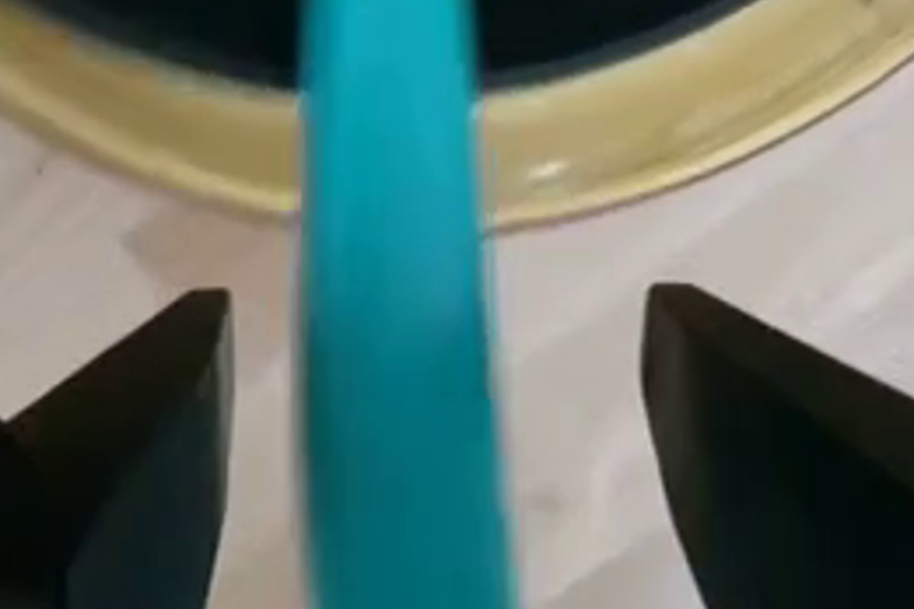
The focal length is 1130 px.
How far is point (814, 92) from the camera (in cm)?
21.6
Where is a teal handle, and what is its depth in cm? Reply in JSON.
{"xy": [407, 418], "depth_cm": 9.8}
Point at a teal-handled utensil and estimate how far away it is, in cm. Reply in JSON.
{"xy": [393, 29], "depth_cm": 10.5}
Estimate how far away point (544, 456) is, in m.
0.294
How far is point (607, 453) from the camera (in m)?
0.303
